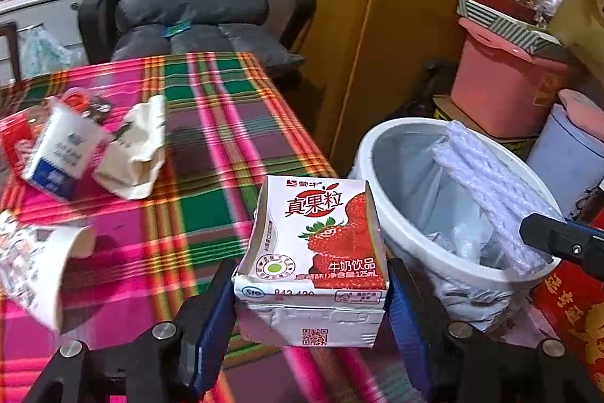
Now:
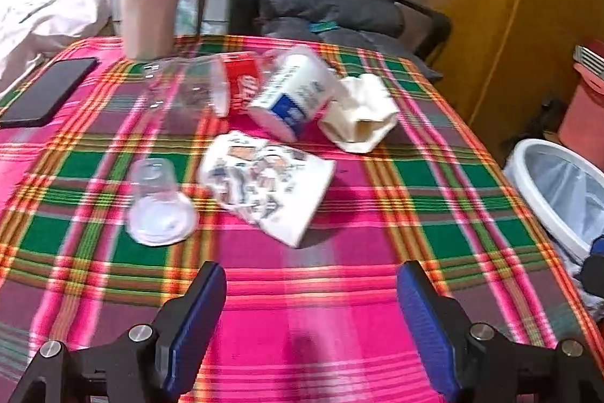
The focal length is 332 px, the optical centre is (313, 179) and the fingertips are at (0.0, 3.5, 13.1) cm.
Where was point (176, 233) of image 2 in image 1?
out of view
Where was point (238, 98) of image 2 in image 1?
[19, 165]
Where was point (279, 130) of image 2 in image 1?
[52, 195]
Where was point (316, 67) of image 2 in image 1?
[71, 117]
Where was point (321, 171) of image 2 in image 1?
[59, 250]
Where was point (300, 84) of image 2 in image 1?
[55, 142]
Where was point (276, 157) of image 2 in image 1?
[23, 243]
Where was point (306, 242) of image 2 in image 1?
[68, 325]
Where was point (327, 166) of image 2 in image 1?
[67, 242]
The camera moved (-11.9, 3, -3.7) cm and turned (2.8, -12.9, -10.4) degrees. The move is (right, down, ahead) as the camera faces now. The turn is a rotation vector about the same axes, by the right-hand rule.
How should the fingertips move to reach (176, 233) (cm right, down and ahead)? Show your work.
Match in image 1: out of view, so can't triangulate
Depth ≈ 19.1 cm
Right of the camera ≈ -8.5 cm
Down from the camera ≈ 3.3 cm
From the fingertips = (right, down, depth) - fingertips = (-8.5, 3.3, 19.1) - (0.0, 3.5, 13.1) = (-8.5, -0.2, 6.0) cm
Would closing now pinch that exact spot? no
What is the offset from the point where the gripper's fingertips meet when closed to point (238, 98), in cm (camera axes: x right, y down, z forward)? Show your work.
Match in image 1: (19, 165)
Lens distortion: too large to triangulate
Depth ≈ 27.4 cm
Right of the camera ≈ -6.5 cm
Down from the camera ≈ -7.0 cm
From the fingertips = (right, down, depth) - fingertips = (-6.5, -7.0, 27.4) - (0.0, 3.5, 13.1) = (-6.5, -10.5, 14.3) cm
Would closing now pinch that exact spot? no
